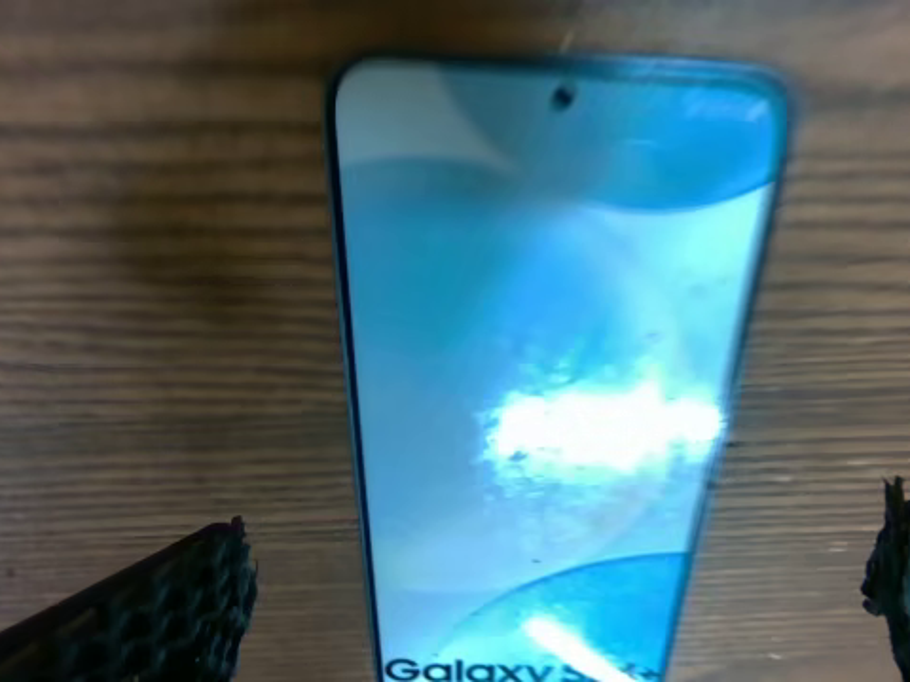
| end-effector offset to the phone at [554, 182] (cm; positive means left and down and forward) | (-0.2, -5.0, +3.8) |
